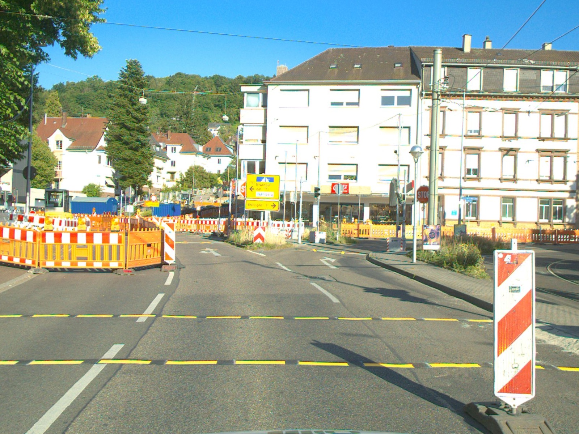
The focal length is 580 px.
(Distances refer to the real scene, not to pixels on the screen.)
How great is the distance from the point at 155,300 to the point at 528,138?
44099 millimetres

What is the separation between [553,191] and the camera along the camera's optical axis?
47.8 meters

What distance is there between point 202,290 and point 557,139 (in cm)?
4391

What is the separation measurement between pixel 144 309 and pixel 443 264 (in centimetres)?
1105

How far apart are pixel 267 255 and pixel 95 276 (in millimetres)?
9141

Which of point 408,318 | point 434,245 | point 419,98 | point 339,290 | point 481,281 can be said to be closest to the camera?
point 408,318

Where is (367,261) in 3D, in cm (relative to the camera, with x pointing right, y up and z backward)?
(279, -152, -2098)

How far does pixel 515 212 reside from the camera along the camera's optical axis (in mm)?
47802

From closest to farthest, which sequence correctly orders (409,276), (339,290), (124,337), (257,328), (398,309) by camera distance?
1. (124,337)
2. (257,328)
3. (398,309)
4. (339,290)
5. (409,276)

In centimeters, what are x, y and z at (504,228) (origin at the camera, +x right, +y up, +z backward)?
(1535, -76, -4189)

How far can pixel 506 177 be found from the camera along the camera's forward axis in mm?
47711

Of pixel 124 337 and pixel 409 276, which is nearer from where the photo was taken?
pixel 124 337

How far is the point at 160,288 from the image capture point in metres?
12.1

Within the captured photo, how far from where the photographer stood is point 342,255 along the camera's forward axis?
23.5 meters

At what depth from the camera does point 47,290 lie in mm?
11596

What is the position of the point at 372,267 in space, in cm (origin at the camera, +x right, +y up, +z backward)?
(264, -153, -1872)

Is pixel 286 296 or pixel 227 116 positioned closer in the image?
pixel 286 296

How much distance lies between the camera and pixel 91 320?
845cm

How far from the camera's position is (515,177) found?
47.6 meters

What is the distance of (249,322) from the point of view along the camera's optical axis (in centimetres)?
849

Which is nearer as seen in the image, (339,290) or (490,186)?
(339,290)

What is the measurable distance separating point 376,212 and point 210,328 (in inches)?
1806

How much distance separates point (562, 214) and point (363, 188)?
54.0ft
